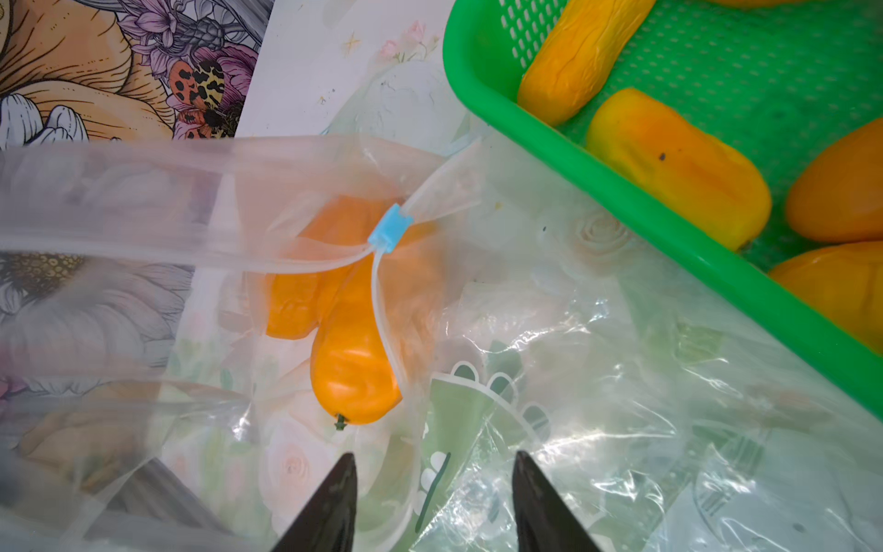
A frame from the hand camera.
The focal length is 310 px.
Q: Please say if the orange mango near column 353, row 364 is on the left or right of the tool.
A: Left.
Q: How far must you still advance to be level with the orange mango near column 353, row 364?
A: 0.077 m.
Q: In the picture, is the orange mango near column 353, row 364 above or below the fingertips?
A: Above.
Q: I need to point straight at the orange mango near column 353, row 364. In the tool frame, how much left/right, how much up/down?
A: Left 0.047 m; down 0.026 m.
